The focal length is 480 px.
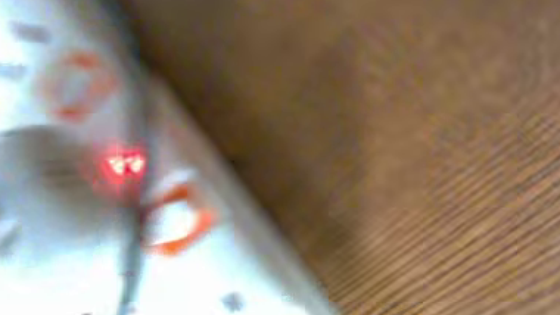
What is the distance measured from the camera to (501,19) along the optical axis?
11.9 centimetres

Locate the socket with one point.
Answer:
(152,264)

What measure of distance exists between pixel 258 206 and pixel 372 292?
0.047m

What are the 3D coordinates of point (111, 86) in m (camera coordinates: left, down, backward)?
(0.052, -0.022, -0.157)

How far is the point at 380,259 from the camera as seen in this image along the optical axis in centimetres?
14.4

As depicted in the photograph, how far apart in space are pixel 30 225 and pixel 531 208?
0.431 feet

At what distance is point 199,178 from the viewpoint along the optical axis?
14.9 cm

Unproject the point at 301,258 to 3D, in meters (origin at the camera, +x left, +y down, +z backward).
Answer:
(-0.007, 0.034, -0.158)

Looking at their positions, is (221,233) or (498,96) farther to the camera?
(221,233)

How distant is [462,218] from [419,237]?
0.55 inches

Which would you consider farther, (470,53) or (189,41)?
(189,41)

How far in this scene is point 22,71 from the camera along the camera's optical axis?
0.561ft

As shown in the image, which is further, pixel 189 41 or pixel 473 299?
pixel 189 41

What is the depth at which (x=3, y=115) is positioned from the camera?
0.178 meters

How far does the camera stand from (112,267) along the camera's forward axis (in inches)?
6.12

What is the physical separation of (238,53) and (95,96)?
47 millimetres

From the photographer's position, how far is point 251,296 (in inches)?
5.51

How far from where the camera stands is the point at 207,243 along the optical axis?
0.474ft
